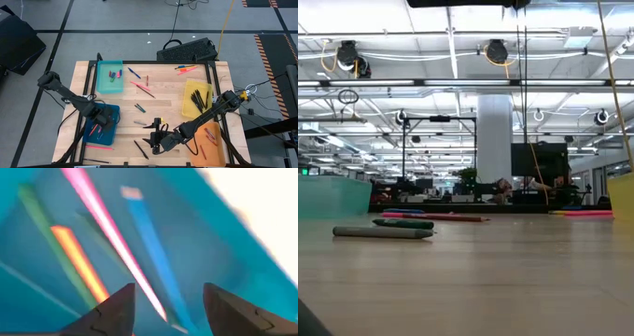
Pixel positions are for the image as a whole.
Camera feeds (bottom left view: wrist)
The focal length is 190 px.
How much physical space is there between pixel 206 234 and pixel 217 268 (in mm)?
42

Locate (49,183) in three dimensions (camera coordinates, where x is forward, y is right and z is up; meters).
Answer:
(0.170, -0.086, 0.059)

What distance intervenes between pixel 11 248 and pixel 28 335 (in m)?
0.186

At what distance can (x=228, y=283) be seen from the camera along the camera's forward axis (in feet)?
0.706

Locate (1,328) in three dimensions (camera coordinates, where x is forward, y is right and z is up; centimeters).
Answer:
(17.6, -13.5, -7.0)

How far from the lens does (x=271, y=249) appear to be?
8.08 inches

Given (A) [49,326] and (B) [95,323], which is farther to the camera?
(A) [49,326]

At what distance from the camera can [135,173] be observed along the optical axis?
172 millimetres

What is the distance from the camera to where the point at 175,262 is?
0.202 metres

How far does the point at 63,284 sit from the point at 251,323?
0.185 meters

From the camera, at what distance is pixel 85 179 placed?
171mm

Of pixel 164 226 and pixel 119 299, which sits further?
pixel 164 226

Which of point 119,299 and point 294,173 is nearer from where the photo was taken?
point 119,299

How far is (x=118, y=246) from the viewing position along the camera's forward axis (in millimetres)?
193

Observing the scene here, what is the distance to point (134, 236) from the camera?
0.190 meters

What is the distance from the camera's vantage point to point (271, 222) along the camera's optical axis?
0.641ft

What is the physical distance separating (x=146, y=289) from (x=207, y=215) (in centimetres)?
9.9

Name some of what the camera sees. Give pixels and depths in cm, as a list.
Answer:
- dark blue bin [33, 185]: 17.0 cm
